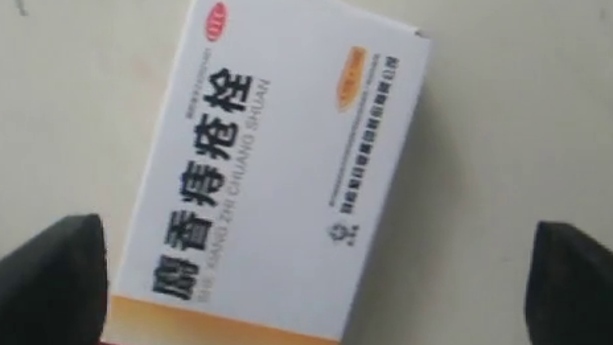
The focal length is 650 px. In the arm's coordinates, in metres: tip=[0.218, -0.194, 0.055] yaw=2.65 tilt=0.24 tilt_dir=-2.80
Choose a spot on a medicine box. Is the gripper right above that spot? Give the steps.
Medicine box: pixel (276, 228)
Spot straight below the gripper: (300, 196)
Offset right in the image ≈ -0.006 m
Offset up in the image ≈ -0.008 m
Image right, in the arm's axes = (cos(yaw), sin(yaw)) = (cos(2.65), sin(2.65)) = (-0.882, 0.472)
Image up, in the arm's axes = (-sin(yaw), cos(yaw)) = (-0.472, -0.882)
Move = offset right × image right + offset up × image up = -0.006 × (-0.882, 0.472) + (-0.008) × (-0.472, -0.882) = (0.009, 0.004) m
Target = tip + move = (0.218, -0.194) + (0.009, 0.004) = (0.227, -0.190) m
Length of the move = √(0.009² + 0.004²) = 0.010 m
Lined up (within 0.02 m)? 0.010 < 0.02, so yes
